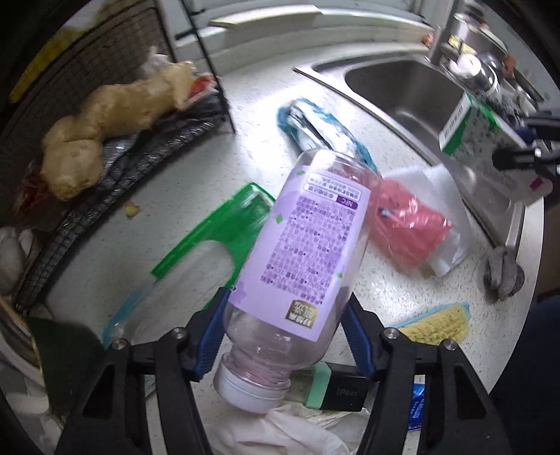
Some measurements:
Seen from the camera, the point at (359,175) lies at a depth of 10.2 centimeters.
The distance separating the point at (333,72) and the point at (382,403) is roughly 35.7 centimeters.
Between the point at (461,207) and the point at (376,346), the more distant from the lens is the point at (461,207).
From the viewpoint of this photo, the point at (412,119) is 43.3 centimeters away.
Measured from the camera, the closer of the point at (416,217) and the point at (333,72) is the point at (416,217).
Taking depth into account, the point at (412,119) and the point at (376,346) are 60.0 centimeters apart.
